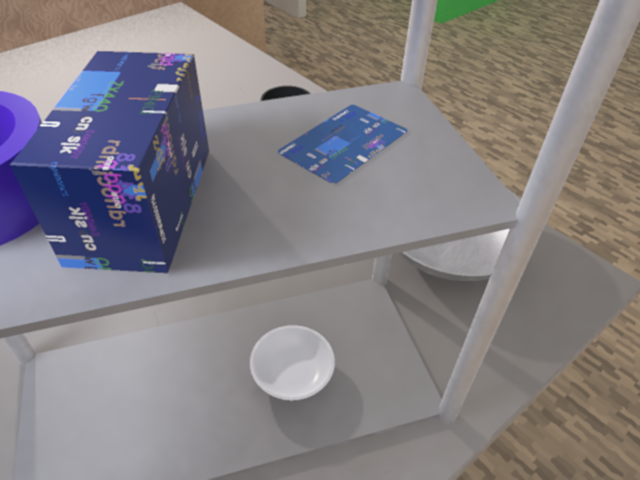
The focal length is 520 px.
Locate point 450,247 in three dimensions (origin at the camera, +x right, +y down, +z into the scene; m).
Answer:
(0.166, 0.009, 0.670)

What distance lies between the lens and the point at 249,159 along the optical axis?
360 millimetres

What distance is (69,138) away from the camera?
0.818ft

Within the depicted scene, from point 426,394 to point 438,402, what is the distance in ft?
0.044

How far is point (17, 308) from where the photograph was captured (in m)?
0.267

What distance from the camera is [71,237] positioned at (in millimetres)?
268

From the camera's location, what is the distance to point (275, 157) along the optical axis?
1.189 ft

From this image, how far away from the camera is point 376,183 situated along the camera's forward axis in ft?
1.131

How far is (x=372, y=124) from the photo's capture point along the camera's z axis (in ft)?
1.287

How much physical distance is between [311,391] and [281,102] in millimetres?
274

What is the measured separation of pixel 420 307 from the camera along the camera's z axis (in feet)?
1.990

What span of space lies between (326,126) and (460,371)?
0.234 m

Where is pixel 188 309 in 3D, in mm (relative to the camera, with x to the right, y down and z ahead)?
(-152, 80, 596)

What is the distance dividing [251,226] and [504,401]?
0.354 m

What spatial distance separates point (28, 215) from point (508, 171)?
1777 mm

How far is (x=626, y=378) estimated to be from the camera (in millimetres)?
1290

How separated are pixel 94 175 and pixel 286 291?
1.302ft

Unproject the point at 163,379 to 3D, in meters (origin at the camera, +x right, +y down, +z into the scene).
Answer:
(-0.159, 0.142, 0.525)

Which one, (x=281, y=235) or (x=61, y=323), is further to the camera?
(x=281, y=235)
